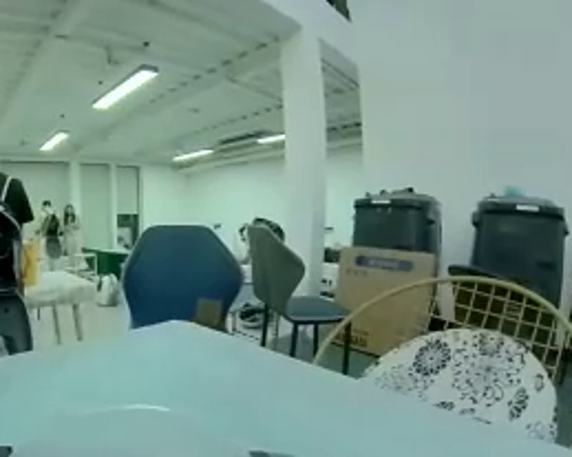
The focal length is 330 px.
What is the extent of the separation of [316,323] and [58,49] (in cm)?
279.6

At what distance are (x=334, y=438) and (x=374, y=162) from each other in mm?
3060

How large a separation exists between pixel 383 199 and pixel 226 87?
2329 millimetres

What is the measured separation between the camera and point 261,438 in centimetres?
25.8

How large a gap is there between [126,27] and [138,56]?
0.563 m

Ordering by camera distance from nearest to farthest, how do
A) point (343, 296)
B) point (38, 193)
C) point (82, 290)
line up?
1. point (82, 290)
2. point (343, 296)
3. point (38, 193)

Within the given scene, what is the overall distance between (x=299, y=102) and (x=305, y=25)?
0.611 metres

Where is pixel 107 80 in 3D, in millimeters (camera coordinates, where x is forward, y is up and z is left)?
(3393, 1797, 1867)

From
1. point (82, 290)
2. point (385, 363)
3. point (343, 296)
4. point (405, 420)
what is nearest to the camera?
point (405, 420)

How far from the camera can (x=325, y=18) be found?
2.853 metres

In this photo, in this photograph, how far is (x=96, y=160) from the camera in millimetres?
4343

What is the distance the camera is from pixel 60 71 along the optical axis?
2907 mm

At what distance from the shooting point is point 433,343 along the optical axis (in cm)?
78.3

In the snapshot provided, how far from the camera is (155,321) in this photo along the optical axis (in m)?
1.011

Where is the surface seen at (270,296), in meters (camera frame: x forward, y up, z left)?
(1.562, -0.310, 0.062)

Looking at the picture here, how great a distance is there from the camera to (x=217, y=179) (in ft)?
18.340

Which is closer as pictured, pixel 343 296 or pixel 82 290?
pixel 82 290

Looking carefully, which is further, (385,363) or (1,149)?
(1,149)

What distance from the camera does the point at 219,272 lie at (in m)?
1.160

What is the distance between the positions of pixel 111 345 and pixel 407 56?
10.868 ft

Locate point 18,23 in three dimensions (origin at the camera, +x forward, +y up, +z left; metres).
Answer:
(1.941, 1.792, 1.868)

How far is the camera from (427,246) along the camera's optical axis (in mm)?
2403

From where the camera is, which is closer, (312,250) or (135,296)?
(135,296)
